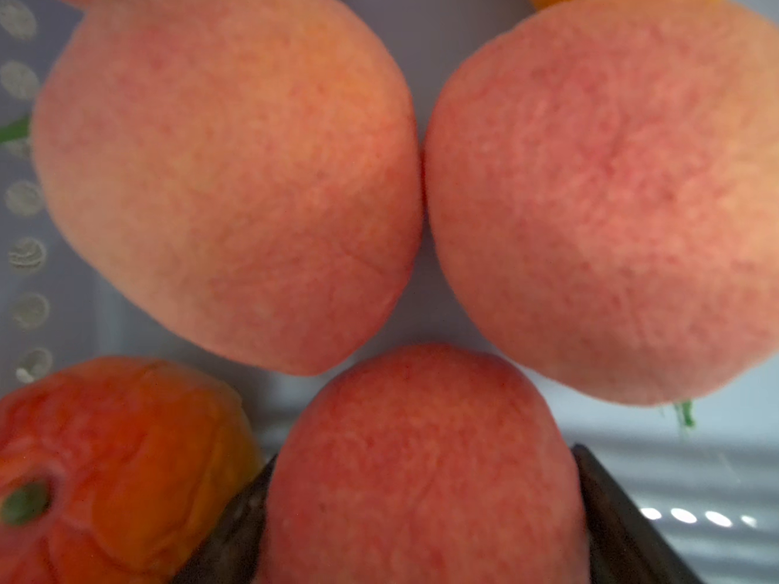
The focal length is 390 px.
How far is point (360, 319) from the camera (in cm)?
7.6
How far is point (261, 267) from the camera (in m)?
0.06
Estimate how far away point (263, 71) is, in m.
0.06
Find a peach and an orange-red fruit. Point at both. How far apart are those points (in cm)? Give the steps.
Peach: pixel (425, 428), depth ≈ 7.0 cm
Orange-red fruit: pixel (59, 472), depth ≈ 7.2 cm
Difference in the image plane ≈ 6.7 cm
Depth difference = 7.2 - 7.0 = 0.2 cm
Distance = √(difference in the image plane² + depth difference²) = √(6.7² + 0.2²) = 6.7 cm
